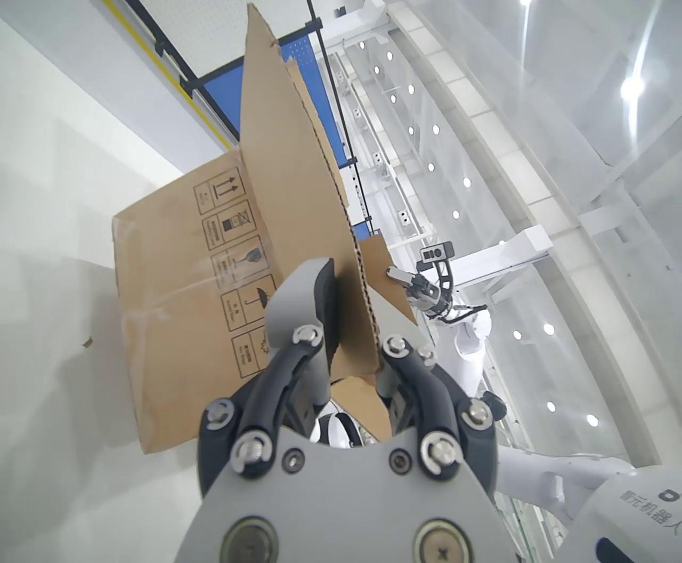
Query: Please tell me the depth of pixel 469,152 as seen from the camera. Measure in metres.
Result: About 6.49 m.
Query: Looking at this photo, would you say pixel 543,256 is nearer to the camera than pixel 87,61?
Result: No.
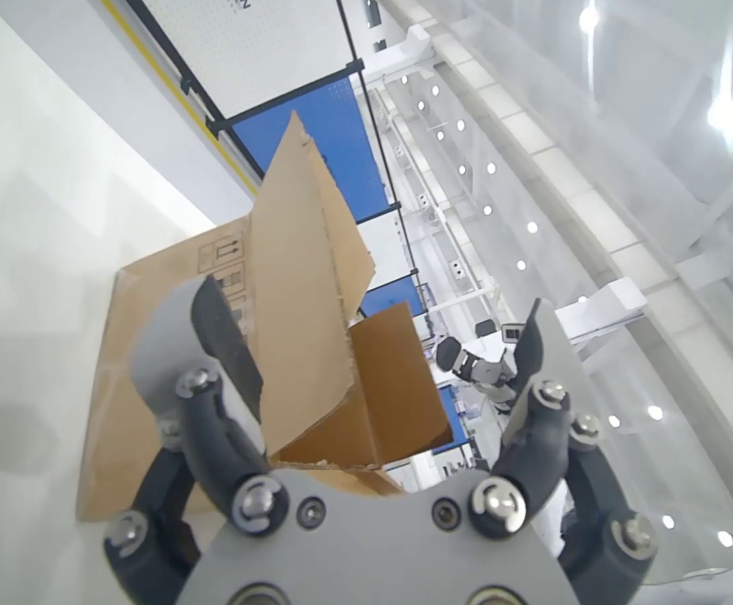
Query: Please tell me the depth of pixel 50,375 as seen from the camera. Measure in metres.
Result: About 0.25 m.
Query: Looking at this photo, would you say pixel 377,293 is nearer to the camera than pixel 284,55?
Result: No.
